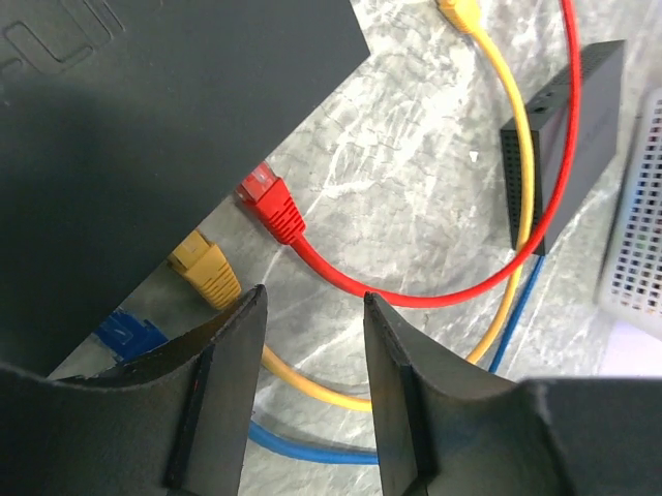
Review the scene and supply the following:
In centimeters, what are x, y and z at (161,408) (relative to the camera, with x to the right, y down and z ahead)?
(-2.5, 2.4, 6.1)

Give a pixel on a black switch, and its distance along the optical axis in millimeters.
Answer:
(155, 124), 95 millimeters

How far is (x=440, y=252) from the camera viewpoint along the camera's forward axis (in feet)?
0.793

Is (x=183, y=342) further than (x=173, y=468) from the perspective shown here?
Yes

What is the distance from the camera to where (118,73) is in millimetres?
87

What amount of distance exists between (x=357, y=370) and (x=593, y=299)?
1.496 feet

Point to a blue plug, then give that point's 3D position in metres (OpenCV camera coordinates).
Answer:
(129, 336), at (-0.058, 0.025, 0.117)

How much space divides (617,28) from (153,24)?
0.440 metres

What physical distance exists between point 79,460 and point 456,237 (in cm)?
23.3

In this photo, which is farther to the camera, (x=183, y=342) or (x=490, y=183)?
(x=490, y=183)

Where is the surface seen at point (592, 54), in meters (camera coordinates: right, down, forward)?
(0.203, -0.152, 0.310)

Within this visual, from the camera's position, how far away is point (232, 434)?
0.340 ft

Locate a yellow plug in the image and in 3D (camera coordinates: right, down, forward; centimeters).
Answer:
(207, 271), at (-3.7, 0.6, 12.4)

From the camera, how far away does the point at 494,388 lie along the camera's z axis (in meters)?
0.067

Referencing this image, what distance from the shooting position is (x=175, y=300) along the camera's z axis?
0.441ft

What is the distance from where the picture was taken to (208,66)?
0.329 feet

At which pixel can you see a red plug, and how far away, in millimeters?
(271, 205), 131 millimeters

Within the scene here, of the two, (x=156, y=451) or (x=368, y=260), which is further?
(x=368, y=260)

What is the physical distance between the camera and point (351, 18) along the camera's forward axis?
0.416 feet

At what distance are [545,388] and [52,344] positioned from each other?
0.098 meters

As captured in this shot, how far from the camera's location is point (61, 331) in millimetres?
90
